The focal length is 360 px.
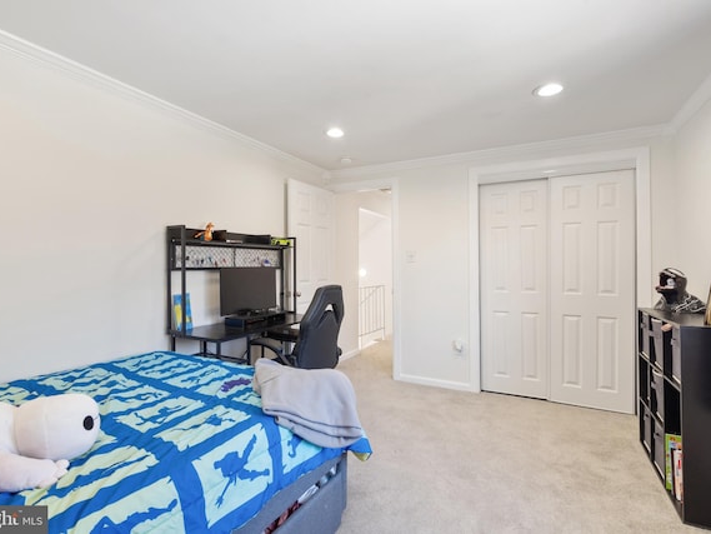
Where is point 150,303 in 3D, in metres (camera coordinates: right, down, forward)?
(-1.39, 0.25, 2.46)

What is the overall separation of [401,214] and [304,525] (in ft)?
9.71

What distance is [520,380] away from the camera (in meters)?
3.43

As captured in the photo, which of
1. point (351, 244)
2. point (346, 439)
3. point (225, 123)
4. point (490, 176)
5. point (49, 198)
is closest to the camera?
point (346, 439)

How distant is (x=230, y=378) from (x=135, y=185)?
1.44 m

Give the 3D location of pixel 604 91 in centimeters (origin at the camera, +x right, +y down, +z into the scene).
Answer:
(158, -111, 225)

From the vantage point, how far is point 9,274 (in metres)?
1.82

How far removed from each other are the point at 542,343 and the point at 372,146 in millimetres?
2441

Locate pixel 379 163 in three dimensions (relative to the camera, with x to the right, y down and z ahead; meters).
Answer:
(0.26, -1.12, 3.87)

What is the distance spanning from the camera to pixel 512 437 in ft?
8.39

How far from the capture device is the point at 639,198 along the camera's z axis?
9.49ft

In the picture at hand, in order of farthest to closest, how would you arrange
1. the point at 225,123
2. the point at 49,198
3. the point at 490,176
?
the point at 490,176 → the point at 225,123 → the point at 49,198

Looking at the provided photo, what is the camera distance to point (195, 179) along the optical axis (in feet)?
8.98

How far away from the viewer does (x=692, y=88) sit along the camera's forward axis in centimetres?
220

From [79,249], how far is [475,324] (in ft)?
10.3

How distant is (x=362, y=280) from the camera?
6249 millimetres

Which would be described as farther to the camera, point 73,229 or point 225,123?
point 225,123

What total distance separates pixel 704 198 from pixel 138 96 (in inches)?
143

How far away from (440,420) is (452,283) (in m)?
1.32

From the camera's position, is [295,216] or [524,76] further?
[295,216]

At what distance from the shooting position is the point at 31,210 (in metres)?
1.90

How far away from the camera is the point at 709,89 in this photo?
6.90 feet
